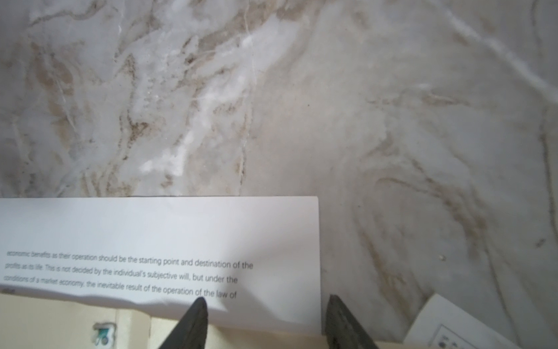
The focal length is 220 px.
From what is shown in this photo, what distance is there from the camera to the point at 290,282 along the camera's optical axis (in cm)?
10.0

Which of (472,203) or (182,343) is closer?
(182,343)

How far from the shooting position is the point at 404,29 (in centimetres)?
11.0

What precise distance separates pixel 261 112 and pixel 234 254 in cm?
6.7

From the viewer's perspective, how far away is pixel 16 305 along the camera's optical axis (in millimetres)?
113

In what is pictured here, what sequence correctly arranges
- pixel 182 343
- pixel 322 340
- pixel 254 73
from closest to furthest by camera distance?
1. pixel 182 343
2. pixel 322 340
3. pixel 254 73

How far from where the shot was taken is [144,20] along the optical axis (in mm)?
129

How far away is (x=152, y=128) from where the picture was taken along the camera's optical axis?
119 millimetres

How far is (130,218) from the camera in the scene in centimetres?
11.4

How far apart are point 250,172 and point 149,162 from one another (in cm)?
5.6

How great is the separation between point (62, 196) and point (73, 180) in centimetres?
1.1

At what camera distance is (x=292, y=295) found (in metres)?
0.100

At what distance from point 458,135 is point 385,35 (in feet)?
0.178

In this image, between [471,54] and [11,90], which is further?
[11,90]

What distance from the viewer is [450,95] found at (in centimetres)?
10.4

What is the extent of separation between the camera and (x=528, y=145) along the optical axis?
0.098 metres

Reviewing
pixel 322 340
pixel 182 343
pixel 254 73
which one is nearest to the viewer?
pixel 182 343

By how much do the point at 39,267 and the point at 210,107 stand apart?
0.127 metres

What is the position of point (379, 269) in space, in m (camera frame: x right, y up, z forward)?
(0.043, -0.038, 0.097)

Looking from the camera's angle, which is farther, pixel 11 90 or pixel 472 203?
pixel 11 90

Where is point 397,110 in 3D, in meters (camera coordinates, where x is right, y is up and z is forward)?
(0.054, 0.027, 0.106)

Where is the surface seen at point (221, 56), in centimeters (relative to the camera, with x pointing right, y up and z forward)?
(-3.1, 5.9, 12.0)

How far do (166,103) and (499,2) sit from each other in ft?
0.539
